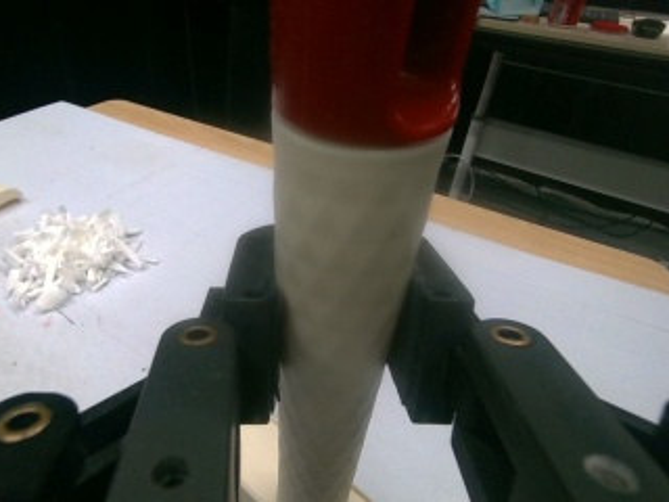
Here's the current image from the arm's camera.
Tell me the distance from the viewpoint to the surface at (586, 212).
About 77.0 in from the camera.

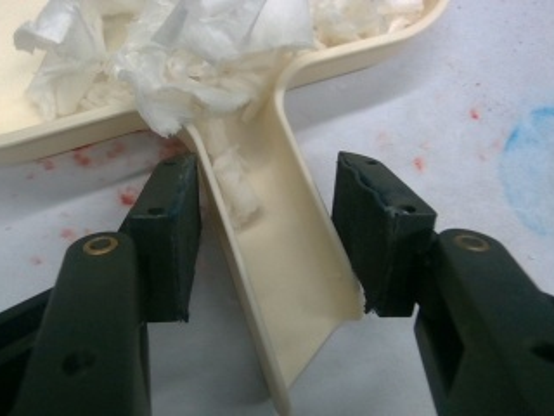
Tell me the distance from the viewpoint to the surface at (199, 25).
About 3.5 in from the camera.

